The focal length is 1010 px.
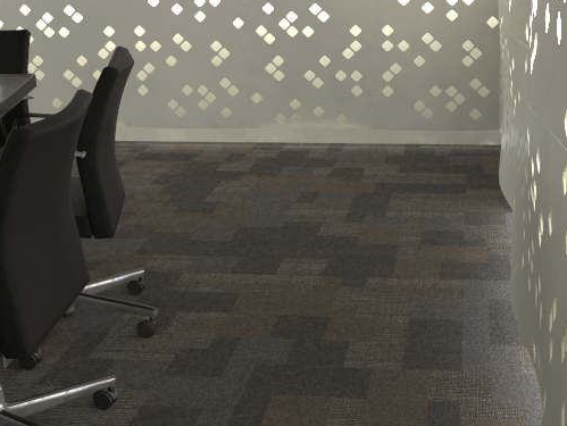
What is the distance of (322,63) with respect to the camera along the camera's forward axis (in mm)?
4860

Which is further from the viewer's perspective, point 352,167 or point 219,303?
point 352,167

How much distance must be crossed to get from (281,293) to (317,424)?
811 mm

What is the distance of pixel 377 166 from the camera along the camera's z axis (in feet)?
14.8

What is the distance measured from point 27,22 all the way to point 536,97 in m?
3.62

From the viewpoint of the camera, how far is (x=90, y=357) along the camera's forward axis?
2.71 metres

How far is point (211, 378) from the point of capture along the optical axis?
2.55 meters

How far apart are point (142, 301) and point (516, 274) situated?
44.6 inches

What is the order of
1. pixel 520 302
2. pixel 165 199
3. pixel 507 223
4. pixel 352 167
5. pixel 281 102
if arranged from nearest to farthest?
pixel 520 302 < pixel 507 223 < pixel 165 199 < pixel 352 167 < pixel 281 102

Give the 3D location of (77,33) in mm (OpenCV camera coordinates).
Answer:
(-988, -866, 4881)

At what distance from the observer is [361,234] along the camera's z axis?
359 cm

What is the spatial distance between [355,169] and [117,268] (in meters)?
1.45

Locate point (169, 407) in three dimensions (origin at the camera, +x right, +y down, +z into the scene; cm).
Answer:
(-26, 45, 242)

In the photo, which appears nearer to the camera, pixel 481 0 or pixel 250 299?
pixel 250 299

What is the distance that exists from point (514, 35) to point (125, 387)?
4.75ft

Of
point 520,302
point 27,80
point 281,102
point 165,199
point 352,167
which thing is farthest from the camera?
point 281,102

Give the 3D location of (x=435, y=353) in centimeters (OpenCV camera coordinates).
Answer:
(40, 37, 263)

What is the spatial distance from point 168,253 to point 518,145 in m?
1.29

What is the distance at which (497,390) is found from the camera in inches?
95.3

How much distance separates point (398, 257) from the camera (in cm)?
334

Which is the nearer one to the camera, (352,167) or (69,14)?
(352,167)

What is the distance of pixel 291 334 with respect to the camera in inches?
110

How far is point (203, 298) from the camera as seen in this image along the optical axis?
3065 mm
